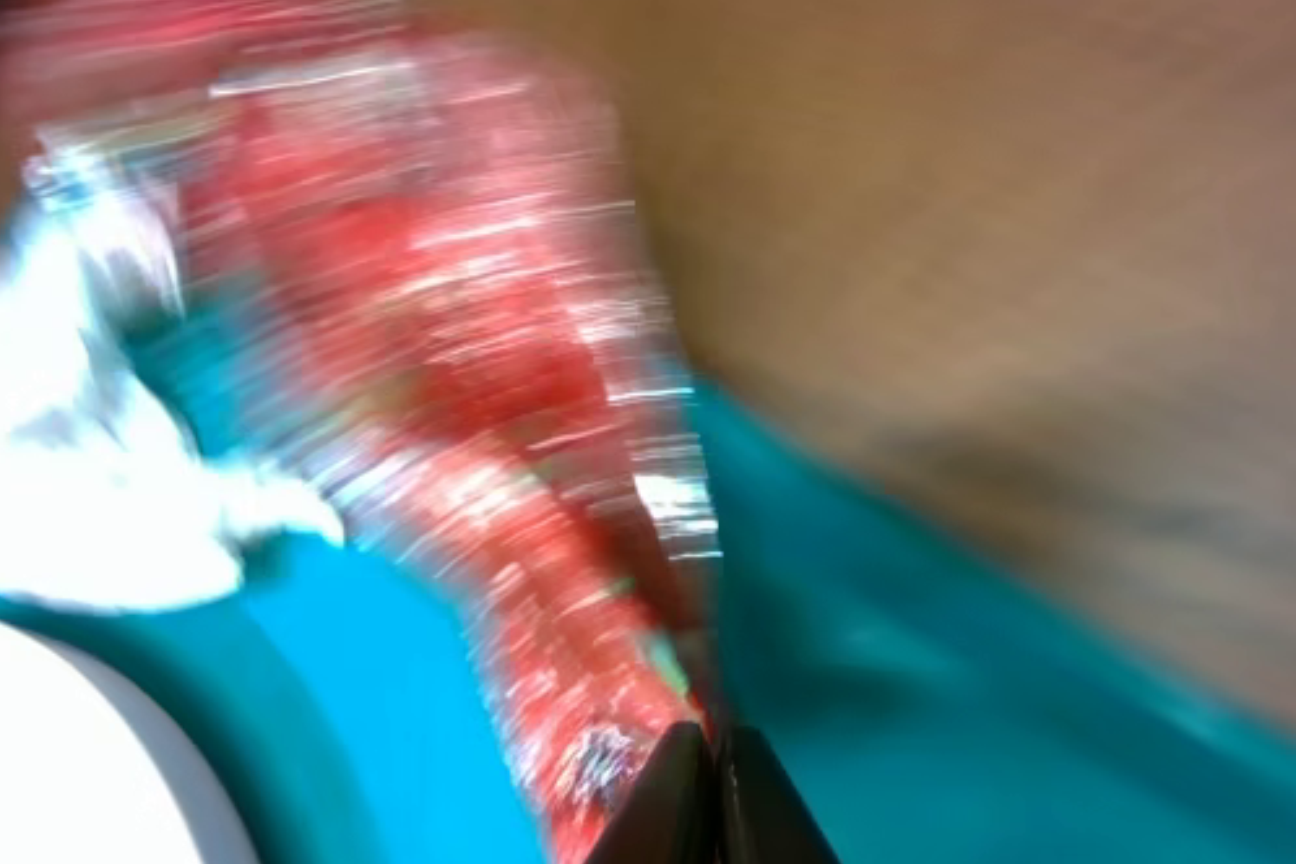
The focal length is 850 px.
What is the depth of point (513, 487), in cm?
15.1
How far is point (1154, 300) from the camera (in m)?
0.138
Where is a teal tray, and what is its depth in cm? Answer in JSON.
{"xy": [1050, 797], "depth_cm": 12.9}
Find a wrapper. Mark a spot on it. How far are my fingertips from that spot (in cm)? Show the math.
Where the fingertips would meet: at (708, 769), depth: about 9.5 cm
Wrapper: at (368, 154), depth: about 17.3 cm
Ahead = object depth - fingertip depth = 17.3 - 9.5 = 7.8 cm
Right of the fingertips: about -7.0 cm
Down from the fingertips: about -9.8 cm
Total distance = sqrt(ahead^2 + right^2 + down^2) = sqrt(7.8^2 + (-7.0)^2 + (-9.8)^2) = 14.3 cm
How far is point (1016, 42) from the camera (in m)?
0.151
